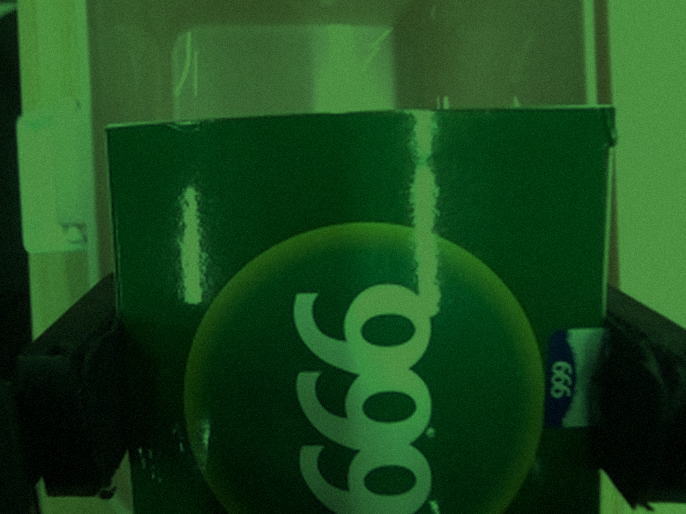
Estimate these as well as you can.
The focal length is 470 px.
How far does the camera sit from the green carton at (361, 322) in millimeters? About 73 mm.
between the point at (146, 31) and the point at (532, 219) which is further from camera The point at (146, 31).
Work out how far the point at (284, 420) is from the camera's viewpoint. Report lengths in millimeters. About 74 mm.
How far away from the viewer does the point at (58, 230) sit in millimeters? About 138 mm.
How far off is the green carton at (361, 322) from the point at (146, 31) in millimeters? About 226 mm.
